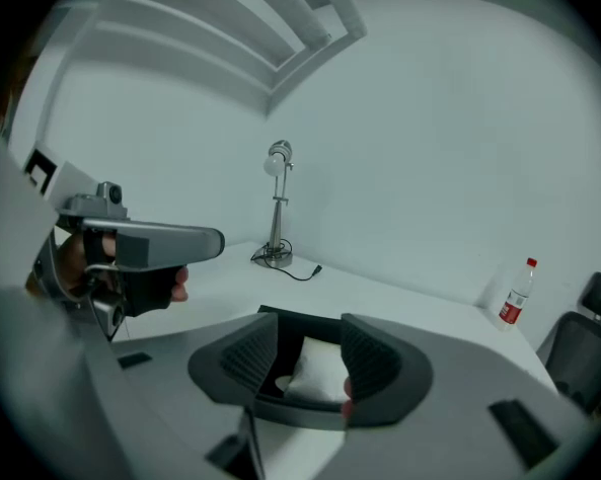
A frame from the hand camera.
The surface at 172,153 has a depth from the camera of 42.9 cm.
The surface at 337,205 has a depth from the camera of 56.7 cm.
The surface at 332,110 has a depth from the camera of 50.6 cm.
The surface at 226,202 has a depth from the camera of 66.6 cm.
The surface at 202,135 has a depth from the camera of 49.2 cm.
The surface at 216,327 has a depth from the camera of 6.6 cm.
